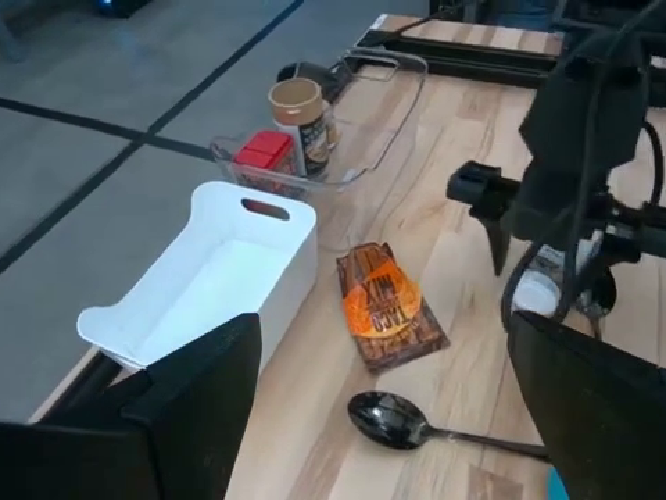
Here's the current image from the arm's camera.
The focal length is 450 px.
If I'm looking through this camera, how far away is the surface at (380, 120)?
652 millimetres
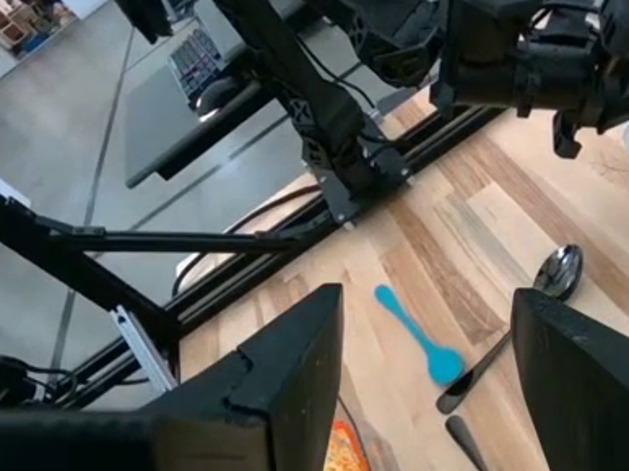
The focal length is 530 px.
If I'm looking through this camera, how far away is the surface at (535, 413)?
88 millimetres
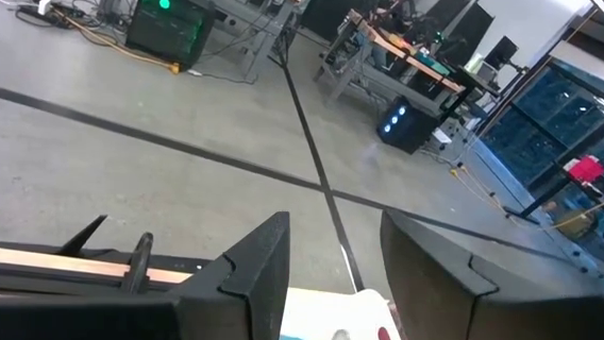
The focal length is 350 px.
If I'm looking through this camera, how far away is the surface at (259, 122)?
2701 millimetres
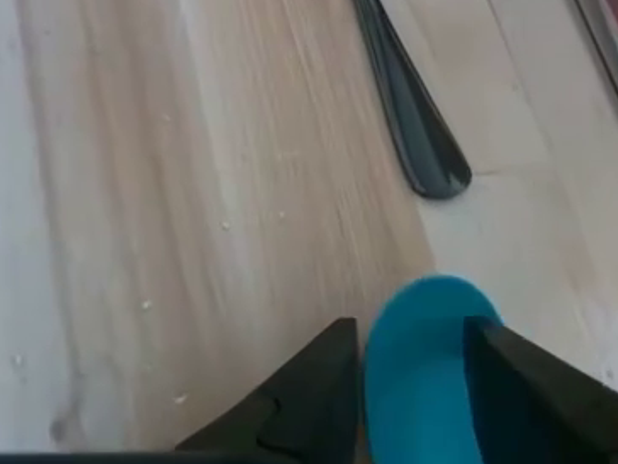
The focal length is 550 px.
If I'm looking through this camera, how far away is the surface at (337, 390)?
75 millimetres
